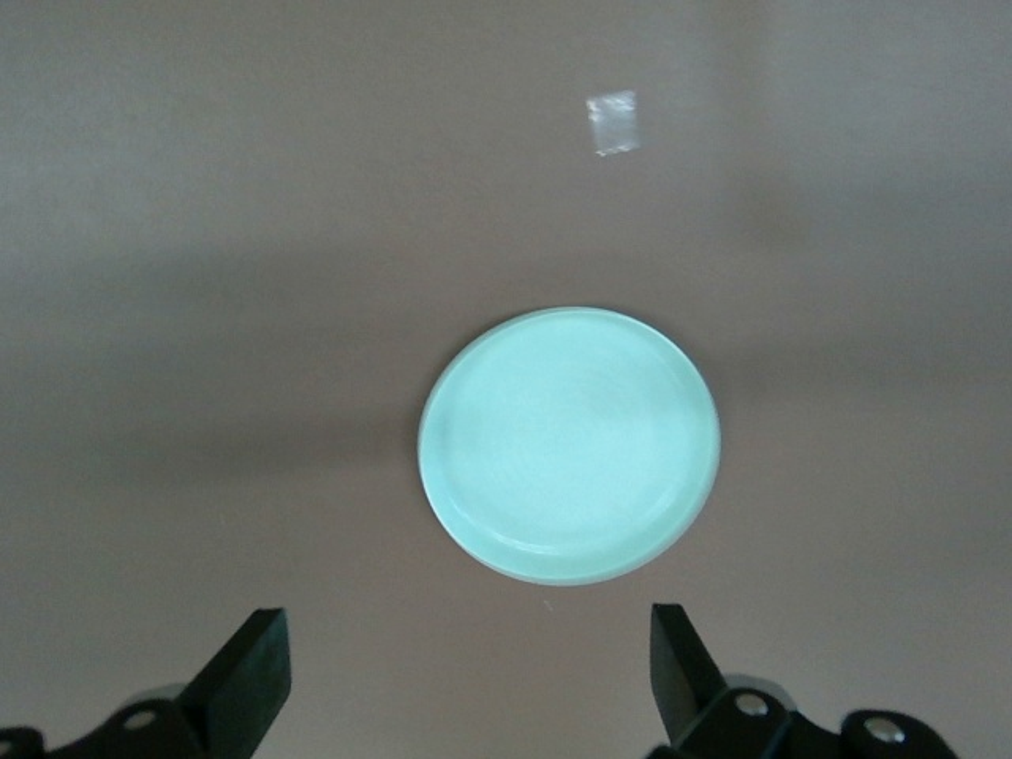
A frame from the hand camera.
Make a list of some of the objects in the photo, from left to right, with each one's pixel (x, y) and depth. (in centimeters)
1. light turquoise plate: [576, 445], 39.5 cm
2. clear tape piece: [612, 117], 33.5 cm

